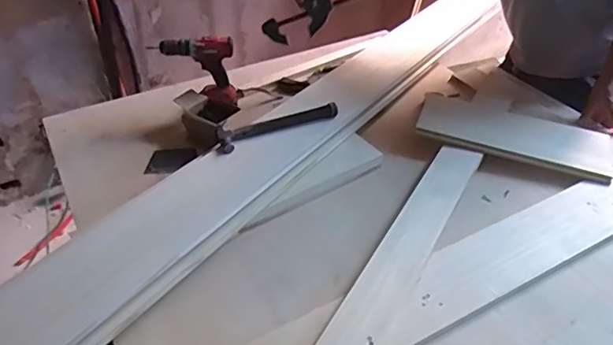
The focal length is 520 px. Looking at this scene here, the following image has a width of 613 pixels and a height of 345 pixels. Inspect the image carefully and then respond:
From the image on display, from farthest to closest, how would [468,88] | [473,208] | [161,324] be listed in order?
[468,88] → [473,208] → [161,324]

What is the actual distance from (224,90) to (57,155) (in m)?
0.461

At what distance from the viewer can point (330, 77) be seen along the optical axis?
1.471m

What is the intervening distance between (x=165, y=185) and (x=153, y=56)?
1350 millimetres

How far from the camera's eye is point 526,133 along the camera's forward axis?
1.367 meters

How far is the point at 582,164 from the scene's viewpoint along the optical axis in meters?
1.278

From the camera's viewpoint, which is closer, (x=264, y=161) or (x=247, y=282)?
(x=247, y=282)

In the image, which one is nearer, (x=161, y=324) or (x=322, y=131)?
(x=161, y=324)

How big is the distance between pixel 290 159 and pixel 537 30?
827 millimetres

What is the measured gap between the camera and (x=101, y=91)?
2.325m

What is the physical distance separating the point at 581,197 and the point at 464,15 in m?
0.867

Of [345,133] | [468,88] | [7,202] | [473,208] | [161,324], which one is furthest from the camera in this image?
[7,202]

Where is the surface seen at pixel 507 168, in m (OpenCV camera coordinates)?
(0.485, -0.010, 1.270)

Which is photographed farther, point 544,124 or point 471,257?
point 544,124

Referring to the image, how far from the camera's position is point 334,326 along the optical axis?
92.5cm

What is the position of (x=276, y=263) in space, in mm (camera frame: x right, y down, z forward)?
(-57, 176, 1017)

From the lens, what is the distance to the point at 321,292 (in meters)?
1.007

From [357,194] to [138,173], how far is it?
0.544 meters

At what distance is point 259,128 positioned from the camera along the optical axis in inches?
50.91

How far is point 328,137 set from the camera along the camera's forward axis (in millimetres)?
1295

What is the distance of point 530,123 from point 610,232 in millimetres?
403

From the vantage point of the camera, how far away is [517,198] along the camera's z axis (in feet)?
3.974

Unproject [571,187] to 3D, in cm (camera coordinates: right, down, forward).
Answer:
(61.4, 3.6, 121.5)
